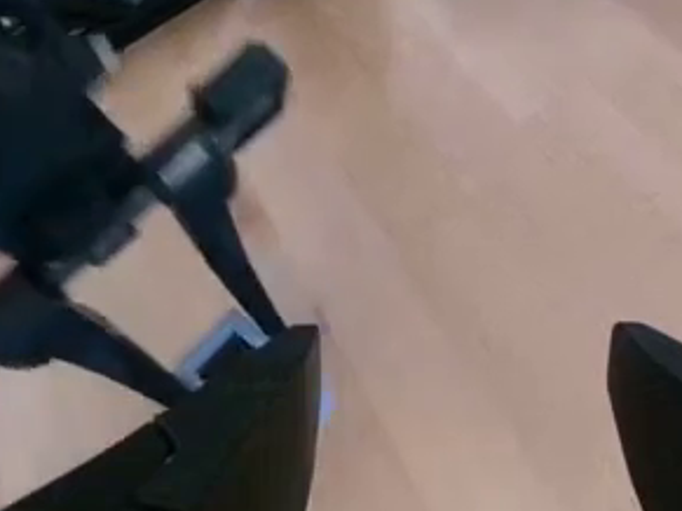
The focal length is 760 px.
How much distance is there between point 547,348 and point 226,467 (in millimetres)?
290

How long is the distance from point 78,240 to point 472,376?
0.181 meters

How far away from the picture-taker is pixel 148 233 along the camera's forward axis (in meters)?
0.455

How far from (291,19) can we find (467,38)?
0.127 meters

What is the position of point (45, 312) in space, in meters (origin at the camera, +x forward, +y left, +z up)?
(0.254, 0.095, -0.018)

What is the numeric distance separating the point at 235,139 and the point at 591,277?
0.176m

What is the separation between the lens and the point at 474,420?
334mm

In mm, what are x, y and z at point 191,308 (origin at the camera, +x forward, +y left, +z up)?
(419, 80, -28)

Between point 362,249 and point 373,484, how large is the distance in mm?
120

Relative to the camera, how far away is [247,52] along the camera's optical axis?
28.3 cm

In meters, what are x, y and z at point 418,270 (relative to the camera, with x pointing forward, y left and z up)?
(0.380, -0.039, -0.007)

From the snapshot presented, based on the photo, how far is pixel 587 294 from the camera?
13.51 inches

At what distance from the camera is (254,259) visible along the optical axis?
42.1 centimetres

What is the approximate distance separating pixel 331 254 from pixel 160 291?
0.331 ft

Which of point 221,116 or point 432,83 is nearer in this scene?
point 221,116

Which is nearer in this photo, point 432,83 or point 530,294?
point 530,294

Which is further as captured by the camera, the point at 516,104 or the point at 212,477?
the point at 516,104

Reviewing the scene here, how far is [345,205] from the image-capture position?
416mm

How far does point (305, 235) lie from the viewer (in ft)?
1.362

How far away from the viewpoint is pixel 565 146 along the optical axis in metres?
0.385

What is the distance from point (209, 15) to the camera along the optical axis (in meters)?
0.537

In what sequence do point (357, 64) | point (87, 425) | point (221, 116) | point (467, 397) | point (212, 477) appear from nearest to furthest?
1. point (212, 477)
2. point (221, 116)
3. point (467, 397)
4. point (87, 425)
5. point (357, 64)

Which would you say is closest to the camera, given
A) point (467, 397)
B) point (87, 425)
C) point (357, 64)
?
point (467, 397)
